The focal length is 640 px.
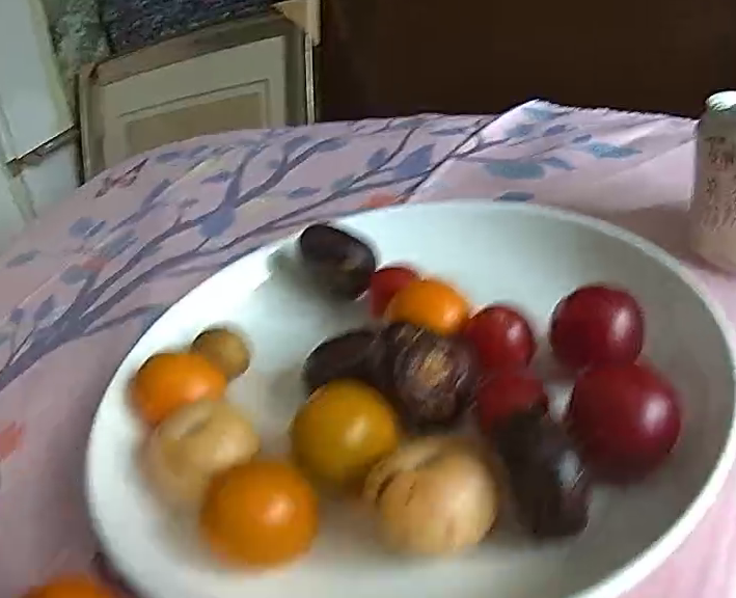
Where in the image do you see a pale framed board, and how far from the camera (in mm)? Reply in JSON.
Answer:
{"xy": [187, 97], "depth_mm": 1294}

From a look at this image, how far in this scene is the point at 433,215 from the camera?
1.118ft

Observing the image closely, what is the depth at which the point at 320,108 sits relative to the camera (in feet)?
4.03

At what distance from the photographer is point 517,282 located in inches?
12.09

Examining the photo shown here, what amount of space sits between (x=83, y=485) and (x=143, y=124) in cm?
125.3

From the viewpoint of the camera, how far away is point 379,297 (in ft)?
0.97

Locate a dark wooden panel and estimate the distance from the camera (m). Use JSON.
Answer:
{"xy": [538, 32], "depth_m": 1.008}

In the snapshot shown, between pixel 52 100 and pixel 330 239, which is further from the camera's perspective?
pixel 52 100

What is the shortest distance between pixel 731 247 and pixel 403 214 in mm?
174

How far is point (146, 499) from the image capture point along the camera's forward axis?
0.22 meters

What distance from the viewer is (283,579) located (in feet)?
0.64

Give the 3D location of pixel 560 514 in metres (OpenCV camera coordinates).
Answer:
(0.054, 0.060, 0.168)

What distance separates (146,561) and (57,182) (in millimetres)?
1518

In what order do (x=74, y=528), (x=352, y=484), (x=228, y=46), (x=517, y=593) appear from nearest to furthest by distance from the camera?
(x=517, y=593)
(x=352, y=484)
(x=74, y=528)
(x=228, y=46)

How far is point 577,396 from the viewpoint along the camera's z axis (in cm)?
19.9

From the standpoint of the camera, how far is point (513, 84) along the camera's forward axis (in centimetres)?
106.7

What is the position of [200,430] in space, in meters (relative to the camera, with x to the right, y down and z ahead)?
(-0.060, 0.044, 0.220)

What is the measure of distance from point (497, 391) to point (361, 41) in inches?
42.44

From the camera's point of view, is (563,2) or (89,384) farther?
(563,2)
